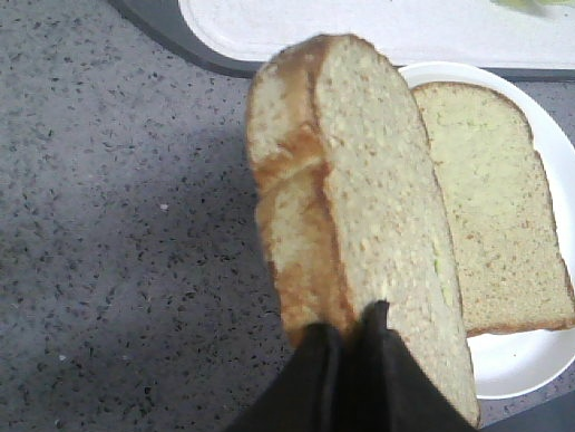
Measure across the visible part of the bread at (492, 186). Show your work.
Actual size: about 13.7 cm
Endpoints: (470, 85), (524, 329)
Apparent size = sqrt((524 - 470)^2 + (329 - 85)^2) = 250 px
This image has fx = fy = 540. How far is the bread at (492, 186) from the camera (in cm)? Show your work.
Depth = focal length * actual size / apparent size = 540 * 13.7 / 250 = 29.6 cm
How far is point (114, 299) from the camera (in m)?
0.23
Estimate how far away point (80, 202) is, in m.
0.23
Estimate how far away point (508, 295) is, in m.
0.29
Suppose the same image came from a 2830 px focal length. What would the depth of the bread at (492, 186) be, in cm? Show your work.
Depth = focal length * actual size / apparent size = 2830 * 13.7 / 250 = 155.1 cm
